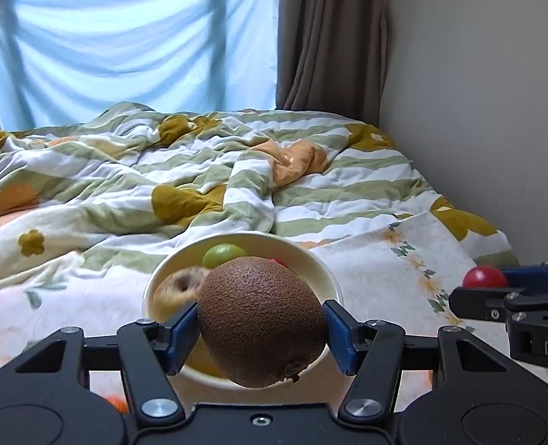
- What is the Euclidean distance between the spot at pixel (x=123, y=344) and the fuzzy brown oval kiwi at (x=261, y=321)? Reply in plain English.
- The 3D distance between the spot at pixel (x=123, y=344) and the fuzzy brown oval kiwi at (x=261, y=321) comes to 4.9 cm.
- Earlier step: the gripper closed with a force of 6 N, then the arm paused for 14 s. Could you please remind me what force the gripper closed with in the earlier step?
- 6 N
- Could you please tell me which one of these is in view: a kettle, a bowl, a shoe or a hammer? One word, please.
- Bowl
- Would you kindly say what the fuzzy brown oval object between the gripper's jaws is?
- A kiwi
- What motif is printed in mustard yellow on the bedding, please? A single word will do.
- Flowers
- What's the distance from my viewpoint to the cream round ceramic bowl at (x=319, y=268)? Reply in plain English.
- The cream round ceramic bowl at (x=319, y=268) has a depth from the camera of 37.0 cm.
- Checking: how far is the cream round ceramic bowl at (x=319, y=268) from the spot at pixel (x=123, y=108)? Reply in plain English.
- Measured point to point, the cream round ceramic bowl at (x=319, y=268) and the spot at pixel (x=123, y=108) are 111.9 cm apart.
